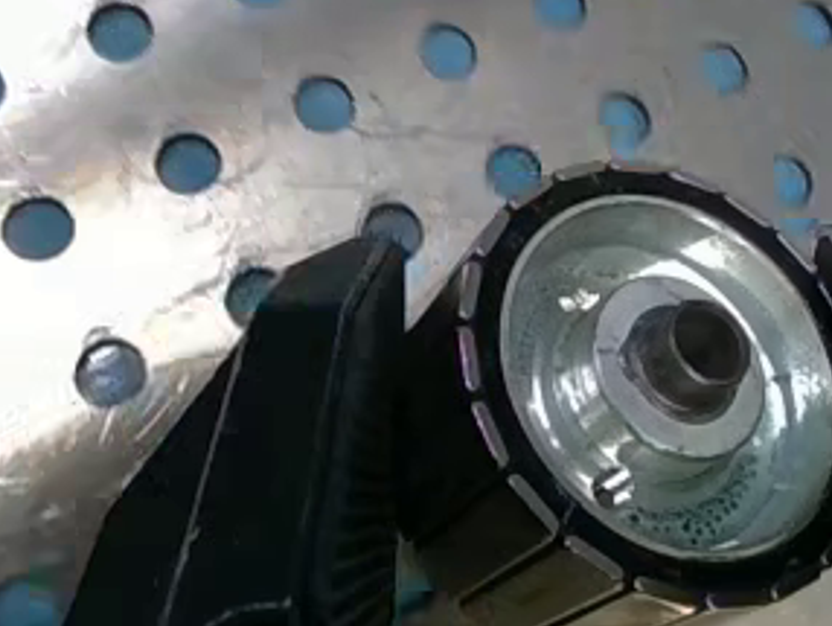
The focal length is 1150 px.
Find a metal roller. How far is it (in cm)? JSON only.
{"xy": [626, 432], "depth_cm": 8.8}
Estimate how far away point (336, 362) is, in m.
0.079
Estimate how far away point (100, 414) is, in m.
0.107
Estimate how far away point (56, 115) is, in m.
0.114
